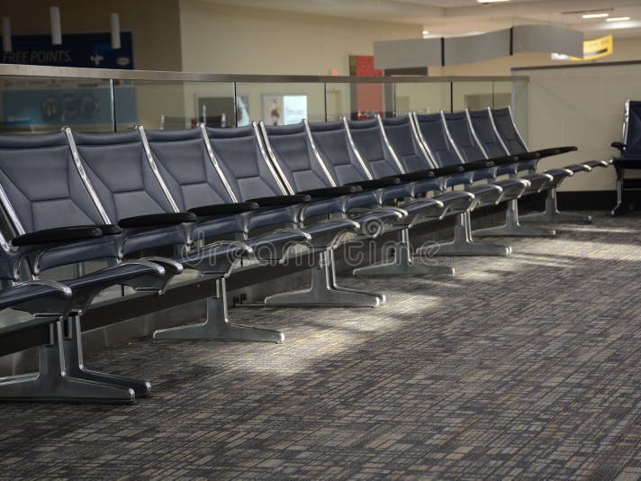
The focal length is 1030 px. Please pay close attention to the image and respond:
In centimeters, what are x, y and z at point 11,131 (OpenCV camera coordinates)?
(-123, -43, 408)

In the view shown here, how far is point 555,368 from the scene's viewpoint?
12.4ft

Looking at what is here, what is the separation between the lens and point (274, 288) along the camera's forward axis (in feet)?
18.6

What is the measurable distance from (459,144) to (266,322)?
3.12 m

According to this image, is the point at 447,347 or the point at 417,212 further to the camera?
the point at 417,212

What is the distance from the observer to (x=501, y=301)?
519 centimetres

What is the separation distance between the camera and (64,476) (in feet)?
9.10

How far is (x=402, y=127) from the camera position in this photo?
6807 mm

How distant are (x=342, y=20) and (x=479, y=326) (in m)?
12.7

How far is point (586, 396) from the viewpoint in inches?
133

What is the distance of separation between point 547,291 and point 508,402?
2183mm

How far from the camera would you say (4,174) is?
3769 mm

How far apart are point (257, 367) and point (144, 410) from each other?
638 mm

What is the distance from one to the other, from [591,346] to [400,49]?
7.31m

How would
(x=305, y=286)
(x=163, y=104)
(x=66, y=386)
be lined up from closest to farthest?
(x=66, y=386)
(x=163, y=104)
(x=305, y=286)

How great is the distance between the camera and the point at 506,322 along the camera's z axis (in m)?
4.64

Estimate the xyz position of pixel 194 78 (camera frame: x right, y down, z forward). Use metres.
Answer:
(-0.64, -0.82, 5.19)

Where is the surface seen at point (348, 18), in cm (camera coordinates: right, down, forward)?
(46, -362, 1675)

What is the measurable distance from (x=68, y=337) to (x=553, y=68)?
6.80 m

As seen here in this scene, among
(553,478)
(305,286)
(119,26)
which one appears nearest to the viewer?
(553,478)

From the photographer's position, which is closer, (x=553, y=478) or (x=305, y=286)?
(x=553, y=478)

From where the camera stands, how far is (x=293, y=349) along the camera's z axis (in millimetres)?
4277

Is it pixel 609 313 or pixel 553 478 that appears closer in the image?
pixel 553 478
